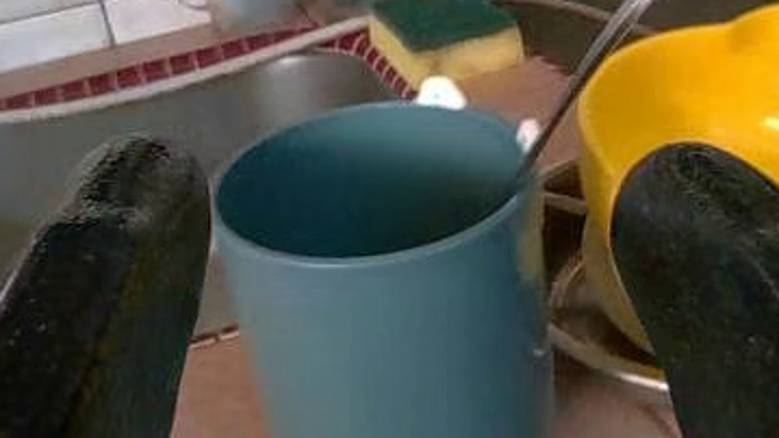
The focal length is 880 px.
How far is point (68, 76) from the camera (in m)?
0.63
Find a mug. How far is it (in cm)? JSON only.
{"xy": [385, 302], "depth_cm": 18.6}
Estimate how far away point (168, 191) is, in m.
0.09
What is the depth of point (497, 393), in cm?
21.3
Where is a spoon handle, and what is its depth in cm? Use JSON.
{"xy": [602, 48], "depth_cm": 19.0}
